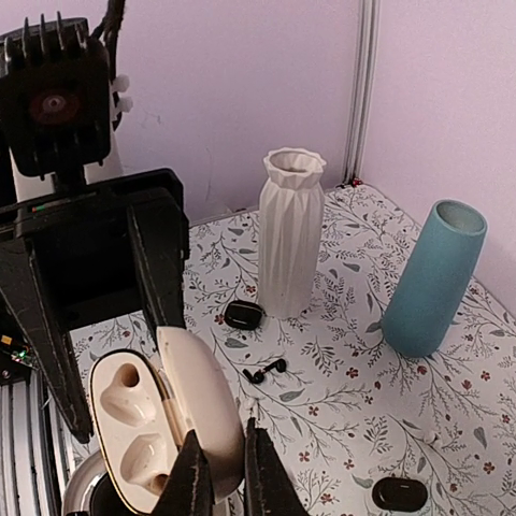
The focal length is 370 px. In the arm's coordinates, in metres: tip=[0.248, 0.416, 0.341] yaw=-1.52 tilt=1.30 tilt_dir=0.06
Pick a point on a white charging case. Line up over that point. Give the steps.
White charging case: pixel (143, 418)
Where the gripper would land: (227, 443)
Gap right in the picture ≈ -0.025 m
Gap up in the picture ≈ 0.008 m
Picture right, in the arm's axes = (cos(yaw), sin(yaw)) = (cos(-1.52), sin(-1.52)) = (0.051, -0.999)
Picture up, in the arm's axes = (-sin(yaw), cos(yaw)) = (0.999, 0.051)
Move = gap right · picture right + gap up · picture up = -0.025 · (0.051, -0.999) + 0.008 · (0.999, 0.051) = (0.007, 0.025) m
New position = tip + move = (0.248, 0.416) + (0.007, 0.025) = (0.255, 0.441) m
Distance to move = √(0.007² + 0.025²) = 0.026 m
Lined up already (within 0.02 m)? 0.026 ≥ 0.02, so no
